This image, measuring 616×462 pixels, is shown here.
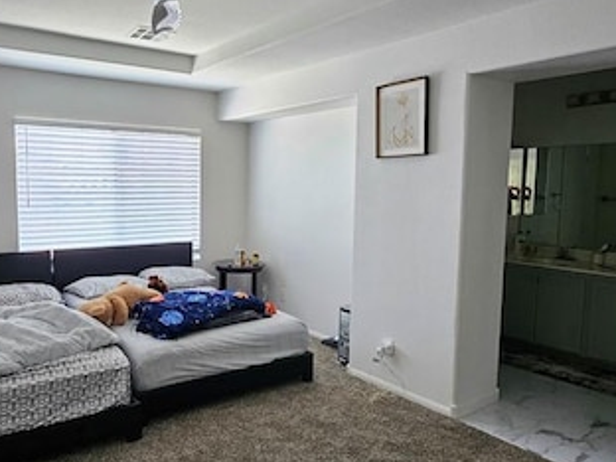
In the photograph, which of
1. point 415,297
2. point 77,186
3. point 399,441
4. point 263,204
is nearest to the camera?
point 399,441

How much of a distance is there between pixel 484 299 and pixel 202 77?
9.37 feet

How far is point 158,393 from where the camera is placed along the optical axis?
9.80ft

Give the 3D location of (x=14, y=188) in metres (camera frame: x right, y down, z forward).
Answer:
(-2.43, -0.35, 4.03)

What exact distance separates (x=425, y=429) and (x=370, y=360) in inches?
30.2

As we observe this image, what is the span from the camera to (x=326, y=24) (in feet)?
10.5

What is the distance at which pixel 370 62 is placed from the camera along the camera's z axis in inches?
147

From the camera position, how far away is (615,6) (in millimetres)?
2654

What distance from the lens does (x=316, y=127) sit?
482 centimetres

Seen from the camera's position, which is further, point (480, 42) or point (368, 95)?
point (368, 95)

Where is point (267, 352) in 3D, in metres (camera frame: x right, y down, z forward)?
(-0.30, 0.82, 3.55)

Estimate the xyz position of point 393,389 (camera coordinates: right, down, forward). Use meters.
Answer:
(0.55, 1.09, 3.72)

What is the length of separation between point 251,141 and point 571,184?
2.89 metres

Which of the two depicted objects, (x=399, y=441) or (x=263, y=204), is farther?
(x=263, y=204)

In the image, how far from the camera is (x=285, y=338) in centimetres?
366

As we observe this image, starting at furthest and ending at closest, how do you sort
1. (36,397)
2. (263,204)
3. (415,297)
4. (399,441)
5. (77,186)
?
(263,204) → (77,186) → (415,297) → (399,441) → (36,397)

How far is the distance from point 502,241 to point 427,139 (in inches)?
32.6

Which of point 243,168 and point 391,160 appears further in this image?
point 243,168

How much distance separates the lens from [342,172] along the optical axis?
4607mm

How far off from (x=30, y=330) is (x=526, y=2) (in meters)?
3.15

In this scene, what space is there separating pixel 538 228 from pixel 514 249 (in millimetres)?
261

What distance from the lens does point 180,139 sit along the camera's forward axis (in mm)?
5087

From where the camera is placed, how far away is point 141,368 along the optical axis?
2931mm
